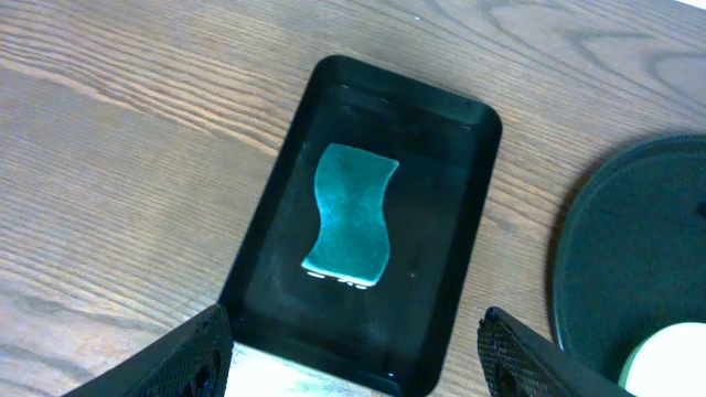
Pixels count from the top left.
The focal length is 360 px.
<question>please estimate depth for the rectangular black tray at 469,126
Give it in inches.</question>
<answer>14.4</answer>
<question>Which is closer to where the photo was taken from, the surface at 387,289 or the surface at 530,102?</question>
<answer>surface at 387,289</answer>
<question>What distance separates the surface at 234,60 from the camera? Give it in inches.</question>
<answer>14.7</answer>
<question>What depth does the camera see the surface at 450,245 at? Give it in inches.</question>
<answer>13.4</answer>
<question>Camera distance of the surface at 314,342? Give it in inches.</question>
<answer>12.3</answer>
